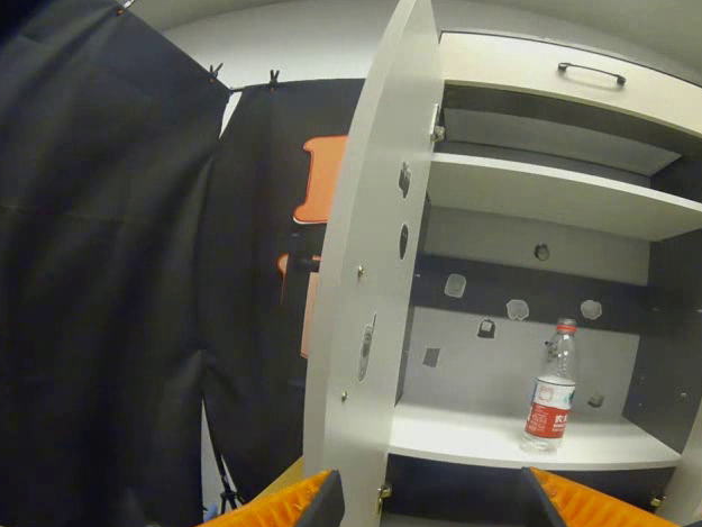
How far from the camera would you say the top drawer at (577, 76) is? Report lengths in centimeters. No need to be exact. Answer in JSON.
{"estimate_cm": 45}
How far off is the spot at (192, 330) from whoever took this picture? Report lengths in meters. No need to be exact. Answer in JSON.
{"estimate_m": 0.92}
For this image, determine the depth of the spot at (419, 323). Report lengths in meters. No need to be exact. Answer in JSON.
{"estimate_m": 0.70}
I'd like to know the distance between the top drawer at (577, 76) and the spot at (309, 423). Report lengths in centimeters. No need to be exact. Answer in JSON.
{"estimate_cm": 67}
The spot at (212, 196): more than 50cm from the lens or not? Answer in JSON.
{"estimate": true}
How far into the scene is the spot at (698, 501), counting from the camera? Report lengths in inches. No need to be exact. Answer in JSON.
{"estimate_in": 7}
